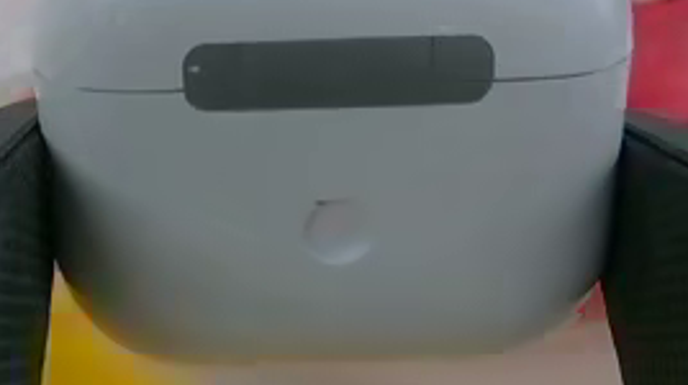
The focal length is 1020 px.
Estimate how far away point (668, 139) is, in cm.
8.7
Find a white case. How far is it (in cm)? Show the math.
Location: (332, 119)
Opposite edges: (42, 127), (623, 119)
Apparent size = √((623 - 42)² + (127 - 119)²) = 581 px
Real size ≈ 5.0 cm
Distance = focal length × real size / apparent size = 1020 × 5.0 / 581 = 8.8 cm
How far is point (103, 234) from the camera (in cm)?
8.9
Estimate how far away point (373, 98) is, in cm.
8.4
